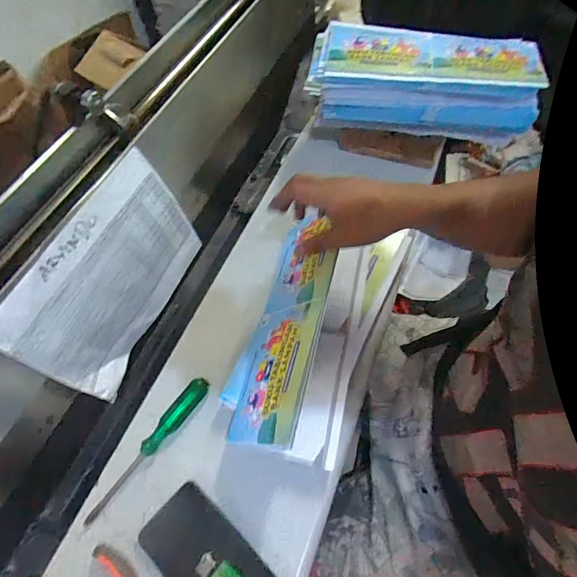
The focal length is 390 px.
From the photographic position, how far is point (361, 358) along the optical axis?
48.5 centimetres

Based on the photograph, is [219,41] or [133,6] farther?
[133,6]

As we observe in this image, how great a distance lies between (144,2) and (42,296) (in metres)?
1.112

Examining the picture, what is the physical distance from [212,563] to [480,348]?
0.343 meters

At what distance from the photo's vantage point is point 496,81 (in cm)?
54.6

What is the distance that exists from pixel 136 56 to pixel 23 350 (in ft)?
2.517

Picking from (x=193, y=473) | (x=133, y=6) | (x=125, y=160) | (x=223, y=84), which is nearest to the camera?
(x=193, y=473)

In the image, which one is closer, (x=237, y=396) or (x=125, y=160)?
(x=237, y=396)

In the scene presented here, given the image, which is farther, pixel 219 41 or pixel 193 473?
pixel 219 41

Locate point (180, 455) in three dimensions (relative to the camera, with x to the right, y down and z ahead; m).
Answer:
(-0.121, 0.187, 0.440)

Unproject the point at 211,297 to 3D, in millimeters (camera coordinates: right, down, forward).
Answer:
(-112, 14, 571)

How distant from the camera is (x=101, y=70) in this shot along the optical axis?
35.42 inches

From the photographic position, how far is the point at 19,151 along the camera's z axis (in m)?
0.880

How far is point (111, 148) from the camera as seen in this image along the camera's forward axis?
52.1 cm

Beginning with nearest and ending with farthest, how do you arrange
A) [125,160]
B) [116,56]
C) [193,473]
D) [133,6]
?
[193,473] → [125,160] → [116,56] → [133,6]

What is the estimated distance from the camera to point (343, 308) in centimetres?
48.5

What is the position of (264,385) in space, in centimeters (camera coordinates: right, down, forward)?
(-2.5, 10.1, 41.3)

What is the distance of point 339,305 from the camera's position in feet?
1.589

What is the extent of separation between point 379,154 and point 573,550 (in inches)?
22.36

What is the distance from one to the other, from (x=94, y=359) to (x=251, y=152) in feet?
1.697

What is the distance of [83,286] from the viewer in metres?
0.493

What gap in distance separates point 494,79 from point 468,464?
0.504m

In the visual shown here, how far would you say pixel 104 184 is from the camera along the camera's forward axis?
48.5cm
